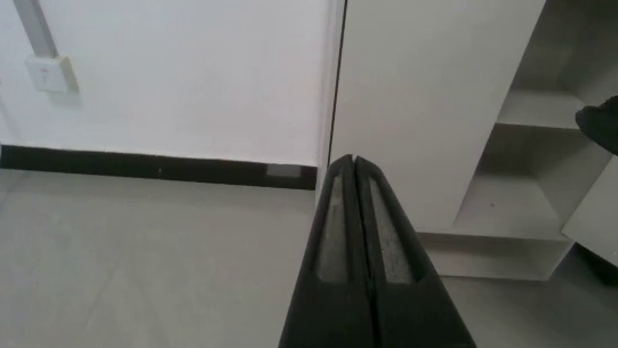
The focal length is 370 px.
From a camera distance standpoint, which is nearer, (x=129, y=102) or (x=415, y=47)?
(x=415, y=47)

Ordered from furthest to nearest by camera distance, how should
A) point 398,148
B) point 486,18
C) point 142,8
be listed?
point 142,8, point 398,148, point 486,18

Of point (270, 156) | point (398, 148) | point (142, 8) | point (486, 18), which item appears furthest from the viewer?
point (270, 156)

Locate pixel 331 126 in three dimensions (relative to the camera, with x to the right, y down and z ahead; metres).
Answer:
(0.031, -0.064, 0.494)

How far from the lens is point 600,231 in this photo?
1.853ft

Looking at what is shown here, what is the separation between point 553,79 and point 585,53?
7.6 centimetres

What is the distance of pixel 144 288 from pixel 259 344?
0.222m

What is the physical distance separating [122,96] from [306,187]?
40.5cm

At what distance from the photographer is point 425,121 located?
1.589ft

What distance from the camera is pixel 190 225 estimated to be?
2.395 feet

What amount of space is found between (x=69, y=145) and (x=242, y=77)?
401 mm

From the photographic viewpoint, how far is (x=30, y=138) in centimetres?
77.6

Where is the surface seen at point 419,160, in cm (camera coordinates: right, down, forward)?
(15.8, -2.0, 52.3)

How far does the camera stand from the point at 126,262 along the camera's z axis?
66.2 centimetres

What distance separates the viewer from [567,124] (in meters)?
0.550

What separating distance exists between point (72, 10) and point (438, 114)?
0.625m

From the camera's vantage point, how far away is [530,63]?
662 mm

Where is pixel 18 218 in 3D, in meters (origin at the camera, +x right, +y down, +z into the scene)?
(-0.554, 0.086, 0.722)

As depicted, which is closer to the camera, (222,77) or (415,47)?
(415,47)

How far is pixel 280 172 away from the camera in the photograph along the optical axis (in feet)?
2.628

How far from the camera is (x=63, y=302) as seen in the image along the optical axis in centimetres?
60.3

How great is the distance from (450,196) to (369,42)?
0.904ft

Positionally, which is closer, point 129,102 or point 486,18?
point 486,18
